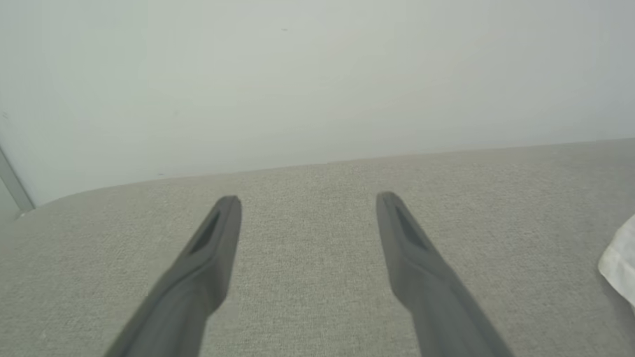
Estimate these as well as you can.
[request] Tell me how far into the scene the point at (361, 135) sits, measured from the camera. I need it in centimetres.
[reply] 62.2 centimetres.
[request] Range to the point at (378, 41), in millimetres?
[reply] 549 millimetres.
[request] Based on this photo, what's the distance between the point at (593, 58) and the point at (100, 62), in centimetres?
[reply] 83.1 centimetres.
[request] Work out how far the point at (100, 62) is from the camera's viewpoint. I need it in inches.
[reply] 22.1 inches.
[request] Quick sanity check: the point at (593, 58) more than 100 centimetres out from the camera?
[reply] No.
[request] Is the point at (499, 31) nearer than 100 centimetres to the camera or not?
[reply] Yes.
